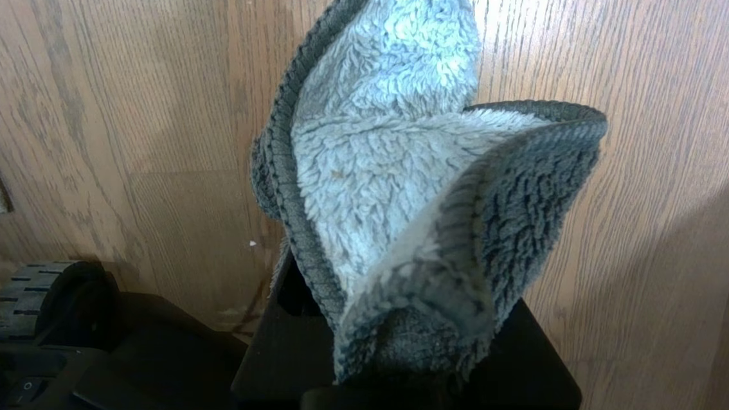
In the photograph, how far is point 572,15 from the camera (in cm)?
40.9

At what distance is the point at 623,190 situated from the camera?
0.486 m

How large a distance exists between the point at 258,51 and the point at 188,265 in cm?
27.1

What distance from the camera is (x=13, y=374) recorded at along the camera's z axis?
321mm

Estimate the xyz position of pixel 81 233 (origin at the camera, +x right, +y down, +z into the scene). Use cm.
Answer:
(-34.0, 3.4, 48.3)

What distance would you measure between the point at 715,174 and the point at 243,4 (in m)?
0.544

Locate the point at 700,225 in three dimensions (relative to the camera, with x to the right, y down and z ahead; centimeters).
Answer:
(40.0, 2.4, 50.8)

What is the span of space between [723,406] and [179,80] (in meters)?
0.865

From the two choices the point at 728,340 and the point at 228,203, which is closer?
the point at 228,203

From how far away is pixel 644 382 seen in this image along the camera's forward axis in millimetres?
613

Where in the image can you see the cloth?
[405, 208]

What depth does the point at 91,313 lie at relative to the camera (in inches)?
18.02

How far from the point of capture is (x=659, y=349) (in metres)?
0.587

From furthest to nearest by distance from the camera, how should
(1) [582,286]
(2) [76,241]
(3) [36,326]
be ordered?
(1) [582,286]
(2) [76,241]
(3) [36,326]

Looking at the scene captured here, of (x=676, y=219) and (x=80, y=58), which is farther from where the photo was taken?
(x=676, y=219)

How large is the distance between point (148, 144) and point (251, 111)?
121 millimetres

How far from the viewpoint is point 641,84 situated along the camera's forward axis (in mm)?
438

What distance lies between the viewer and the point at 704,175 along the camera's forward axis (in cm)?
48.2
